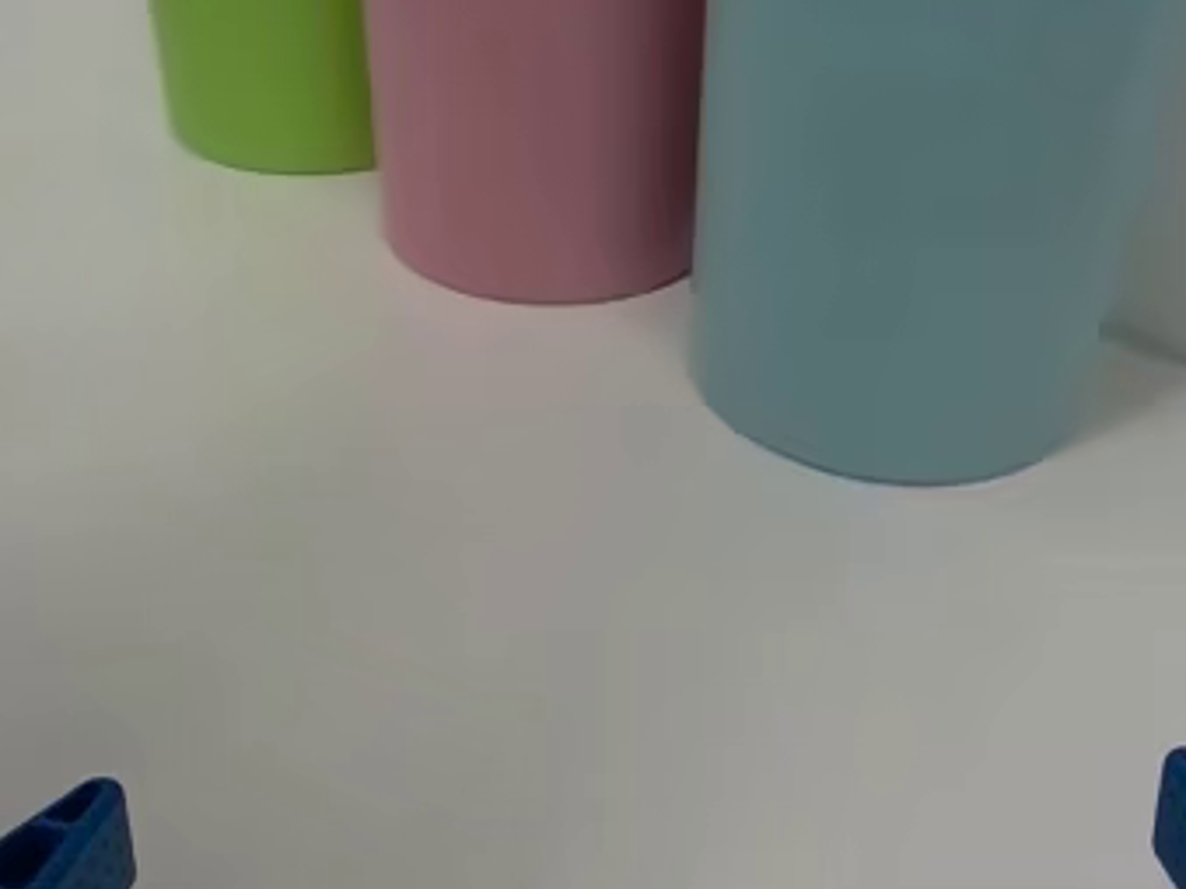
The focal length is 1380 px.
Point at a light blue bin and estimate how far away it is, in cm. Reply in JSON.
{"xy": [953, 113], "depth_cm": 39.9}
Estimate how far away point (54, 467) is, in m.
0.461
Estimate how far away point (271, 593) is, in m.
0.415
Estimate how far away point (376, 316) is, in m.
0.551
